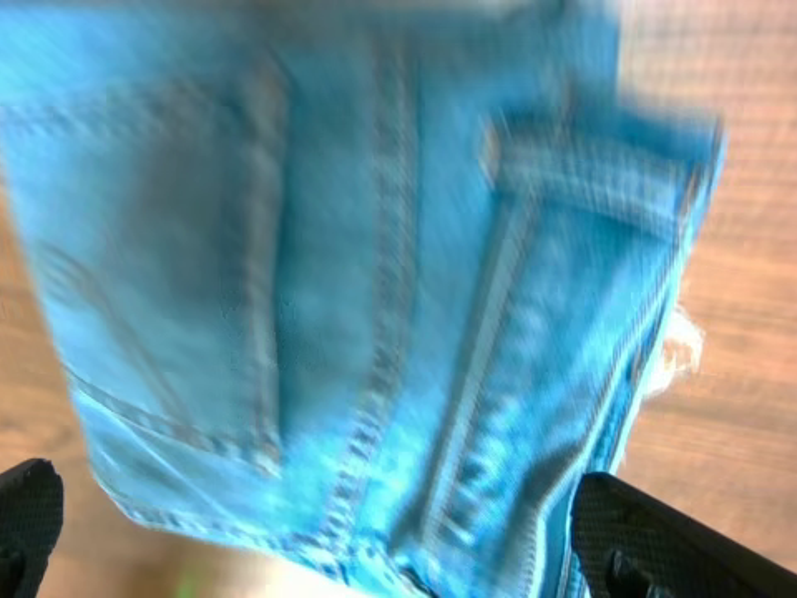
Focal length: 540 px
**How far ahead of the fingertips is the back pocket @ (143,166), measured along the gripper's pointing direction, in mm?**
155 millimetres

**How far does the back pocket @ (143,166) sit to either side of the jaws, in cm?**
Left by 7.3 centimetres

